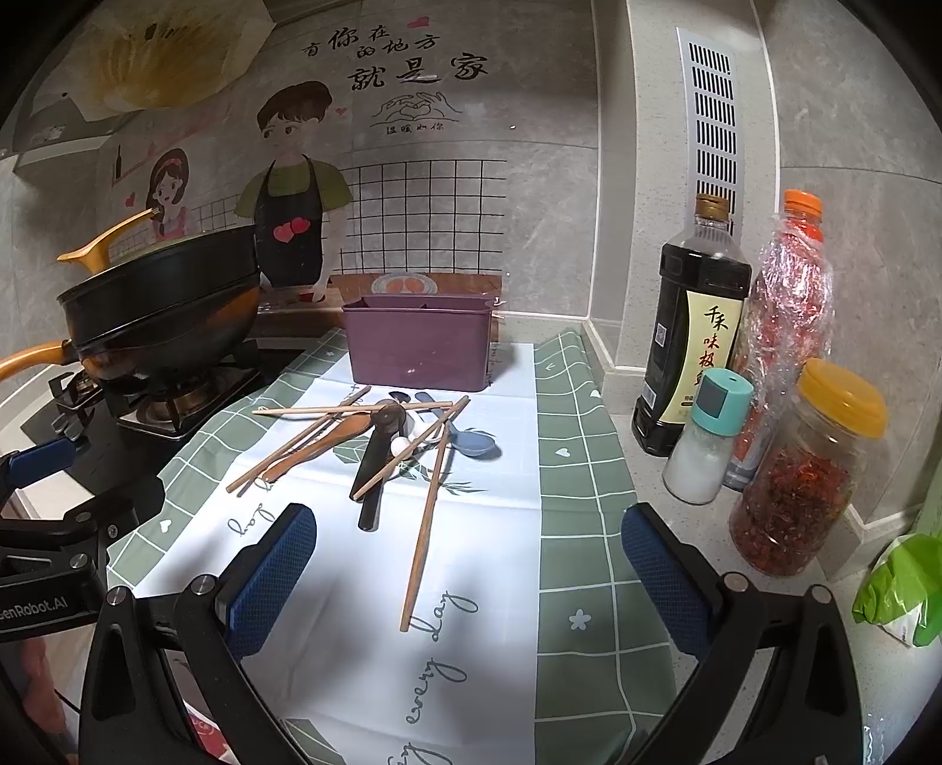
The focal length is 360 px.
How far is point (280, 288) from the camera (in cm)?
61.7
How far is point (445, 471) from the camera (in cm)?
32.5
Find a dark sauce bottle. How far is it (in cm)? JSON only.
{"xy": [705, 272], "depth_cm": 24.8}
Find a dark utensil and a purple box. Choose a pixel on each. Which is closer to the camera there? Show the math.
Dark utensil: pixel (387, 421), depth ≈ 38.2 cm
Purple box: pixel (407, 341), depth ≈ 43.6 cm
Compare the depths: 38.2 < 43.6
Closer to the camera: dark utensil
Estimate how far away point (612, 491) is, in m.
0.284
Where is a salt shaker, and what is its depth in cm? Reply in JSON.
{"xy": [695, 471], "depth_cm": 26.9}
